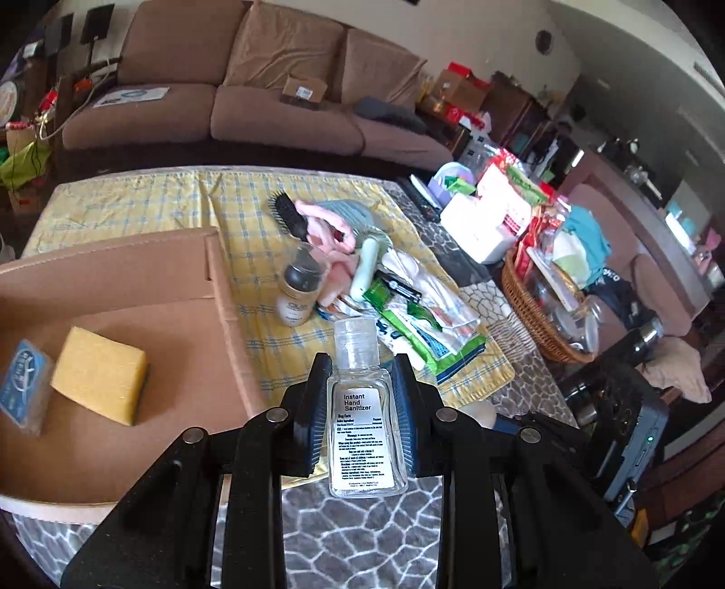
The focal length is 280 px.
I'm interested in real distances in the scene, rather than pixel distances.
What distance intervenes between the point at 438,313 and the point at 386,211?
0.310 m

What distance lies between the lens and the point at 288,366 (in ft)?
0.944

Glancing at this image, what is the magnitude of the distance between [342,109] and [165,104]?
855mm

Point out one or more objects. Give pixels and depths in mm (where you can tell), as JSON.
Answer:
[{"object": "Olay bottle", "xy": [299, 290], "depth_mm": 278}, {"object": "open cardboard box", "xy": [226, 290], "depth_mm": 211}, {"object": "wicker basket", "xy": [529, 312], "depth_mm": 478}, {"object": "blue packet", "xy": [20, 384]}, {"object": "clear hand sanitizer bottle", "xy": [364, 422]}, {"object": "yellow sponge", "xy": [99, 374]}]

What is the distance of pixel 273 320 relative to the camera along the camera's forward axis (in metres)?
0.317

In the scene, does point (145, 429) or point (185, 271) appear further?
point (185, 271)

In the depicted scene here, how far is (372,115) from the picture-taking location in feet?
3.823

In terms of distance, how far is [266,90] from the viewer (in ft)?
3.180

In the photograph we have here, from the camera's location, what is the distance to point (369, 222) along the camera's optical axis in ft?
1.664

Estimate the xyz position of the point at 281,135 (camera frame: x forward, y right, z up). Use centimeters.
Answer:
(88.2, -28.9, 57.3)

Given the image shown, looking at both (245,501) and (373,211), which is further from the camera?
(373,211)

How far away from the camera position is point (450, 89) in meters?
1.668

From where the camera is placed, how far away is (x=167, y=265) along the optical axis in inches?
9.20

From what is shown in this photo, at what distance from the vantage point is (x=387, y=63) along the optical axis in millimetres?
1224

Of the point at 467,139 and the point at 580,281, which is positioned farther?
the point at 467,139

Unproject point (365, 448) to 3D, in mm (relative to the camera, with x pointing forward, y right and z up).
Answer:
(91, 2, -57)

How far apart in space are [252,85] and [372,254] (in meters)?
1.237

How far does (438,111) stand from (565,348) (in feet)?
6.203
